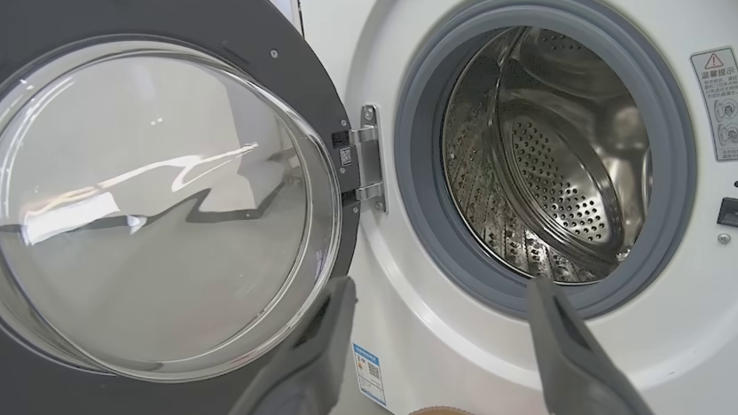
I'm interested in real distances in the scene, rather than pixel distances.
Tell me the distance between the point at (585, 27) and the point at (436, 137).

9.7 inches.

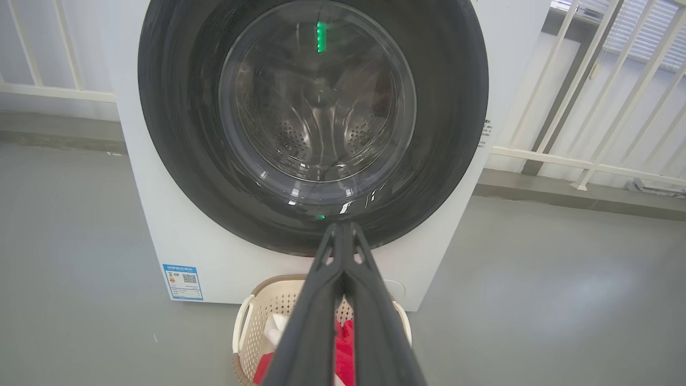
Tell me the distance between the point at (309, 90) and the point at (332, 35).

3.5 inches.

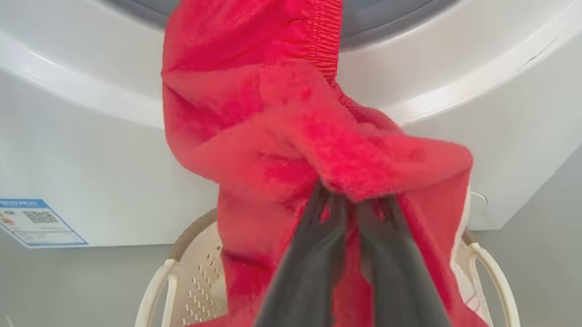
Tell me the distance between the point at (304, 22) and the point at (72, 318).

17.7 inches.

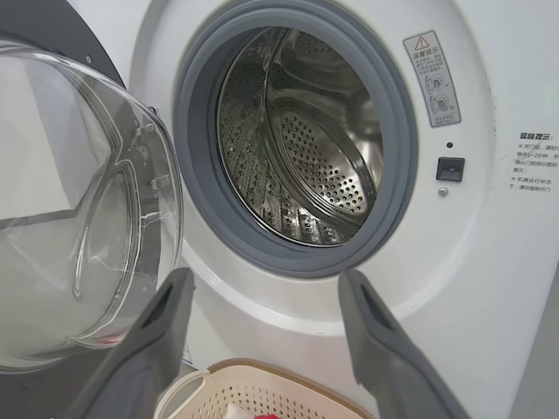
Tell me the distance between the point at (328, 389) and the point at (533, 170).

14.9 inches.

